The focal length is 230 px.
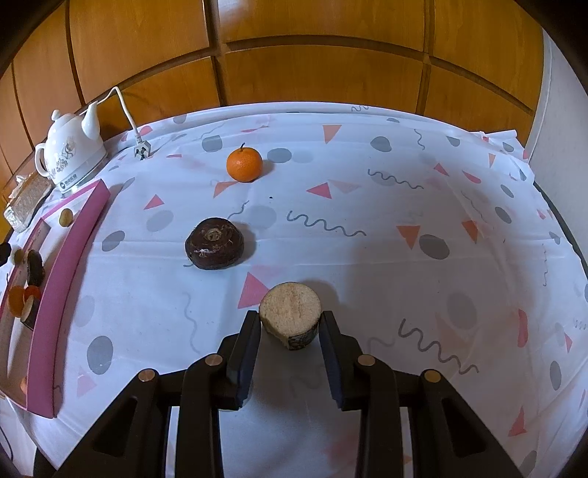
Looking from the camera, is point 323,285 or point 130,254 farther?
point 130,254

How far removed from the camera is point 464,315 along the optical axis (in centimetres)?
12.5

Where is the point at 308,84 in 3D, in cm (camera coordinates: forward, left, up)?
(32.2, -3.6, 31.1)

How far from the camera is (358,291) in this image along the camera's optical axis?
146 mm

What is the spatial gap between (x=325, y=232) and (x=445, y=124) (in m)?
0.420

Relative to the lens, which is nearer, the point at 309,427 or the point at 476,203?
the point at 309,427

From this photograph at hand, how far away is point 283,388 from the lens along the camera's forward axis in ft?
0.357

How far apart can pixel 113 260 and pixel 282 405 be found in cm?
19.1

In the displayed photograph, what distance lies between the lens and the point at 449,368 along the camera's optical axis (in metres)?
0.103

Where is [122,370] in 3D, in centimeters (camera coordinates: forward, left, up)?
(10.7, 11.3, -7.7)

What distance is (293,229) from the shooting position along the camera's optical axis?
185 mm

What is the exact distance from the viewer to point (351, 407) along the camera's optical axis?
0.211ft

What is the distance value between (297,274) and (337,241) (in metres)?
0.044

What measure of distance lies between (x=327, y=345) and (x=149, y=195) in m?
0.254

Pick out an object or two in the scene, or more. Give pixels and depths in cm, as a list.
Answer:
- dark round fruit (214, 248): 14.6 cm
- cloth (368, 257): 16.4 cm

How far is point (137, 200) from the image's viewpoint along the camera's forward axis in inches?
8.84

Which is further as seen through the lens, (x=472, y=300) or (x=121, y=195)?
(x=121, y=195)

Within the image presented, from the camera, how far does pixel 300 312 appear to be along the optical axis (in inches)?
4.54
